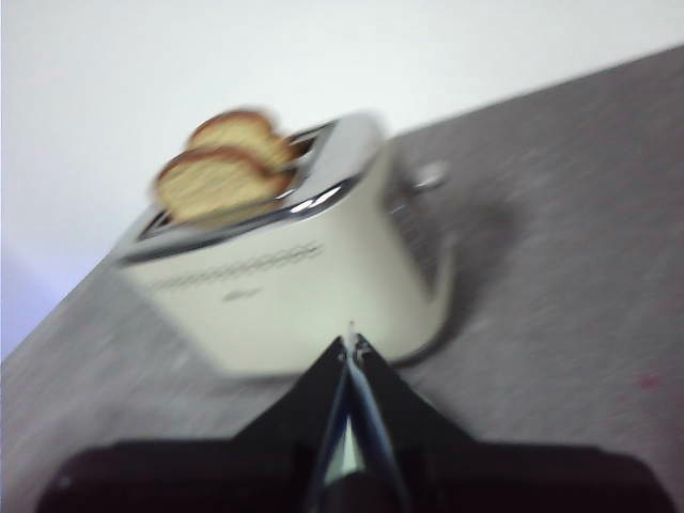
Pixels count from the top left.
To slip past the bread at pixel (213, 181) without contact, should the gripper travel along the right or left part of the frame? right
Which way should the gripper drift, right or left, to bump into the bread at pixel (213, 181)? left
